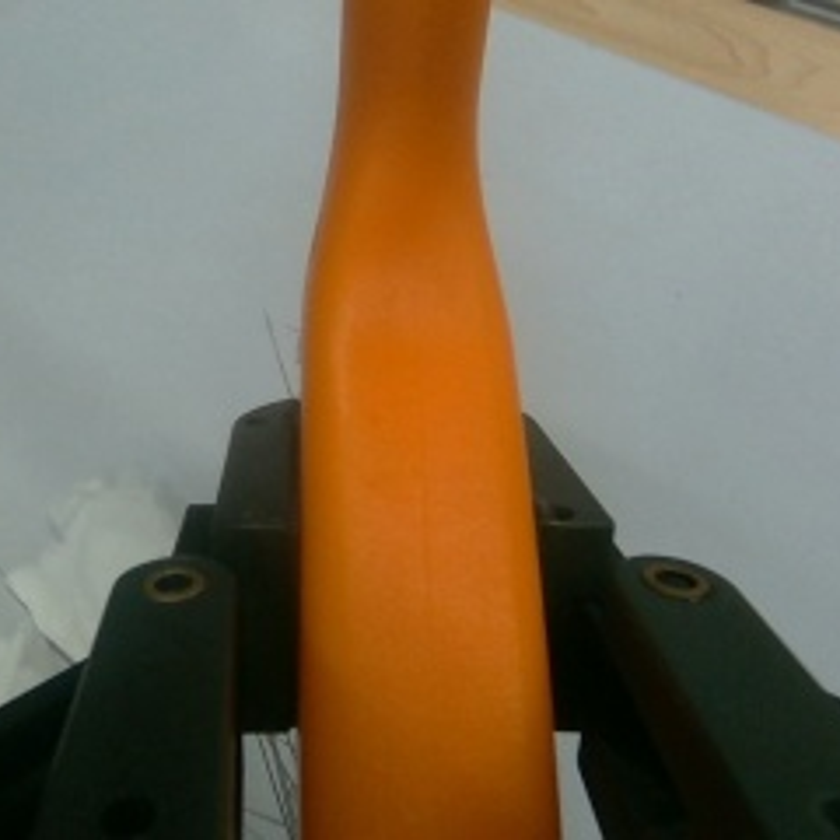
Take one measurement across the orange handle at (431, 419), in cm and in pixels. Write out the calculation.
True size ≈ 2.3 cm
Endpoints: (306, 419), (519, 419)
Size in the image = 519 - 306 = 213 px
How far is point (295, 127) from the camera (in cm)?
29.9
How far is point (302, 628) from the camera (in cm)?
7.5
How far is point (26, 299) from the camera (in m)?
0.262
